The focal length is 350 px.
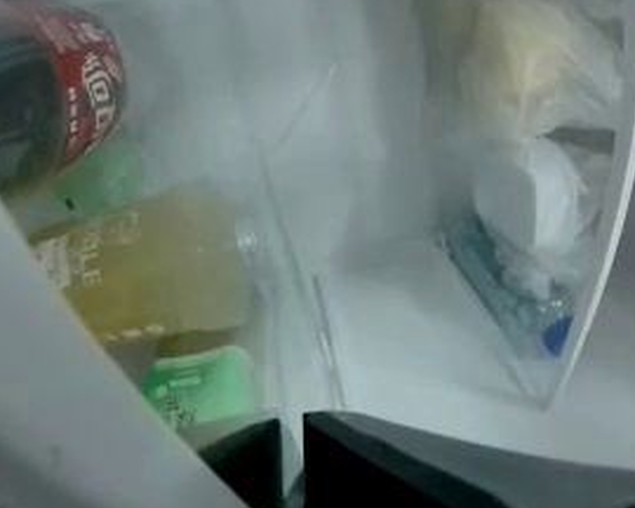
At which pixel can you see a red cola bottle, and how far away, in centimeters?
(22, 85), 12.1 centimeters

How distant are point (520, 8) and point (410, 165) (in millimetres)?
245

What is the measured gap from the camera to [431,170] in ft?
1.490

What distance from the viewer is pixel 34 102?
0.126 meters

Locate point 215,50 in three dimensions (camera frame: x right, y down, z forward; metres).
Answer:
(-0.106, -0.216, 0.335)

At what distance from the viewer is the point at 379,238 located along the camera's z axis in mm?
500

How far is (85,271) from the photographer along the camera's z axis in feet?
0.600

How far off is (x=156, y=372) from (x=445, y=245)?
39.8cm

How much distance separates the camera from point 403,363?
1.227ft

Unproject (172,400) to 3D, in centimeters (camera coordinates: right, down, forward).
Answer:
(-12.1, 12.6, 27.4)

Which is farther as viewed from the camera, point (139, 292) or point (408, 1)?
point (408, 1)

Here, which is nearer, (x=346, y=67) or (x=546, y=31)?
(x=546, y=31)

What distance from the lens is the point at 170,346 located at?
32.8cm

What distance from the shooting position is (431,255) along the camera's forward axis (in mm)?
493

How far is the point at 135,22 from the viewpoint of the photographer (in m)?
0.298

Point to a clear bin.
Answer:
[551, 95]

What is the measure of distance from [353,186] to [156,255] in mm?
307

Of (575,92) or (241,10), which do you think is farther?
(241,10)

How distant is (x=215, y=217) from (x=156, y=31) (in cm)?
25.7
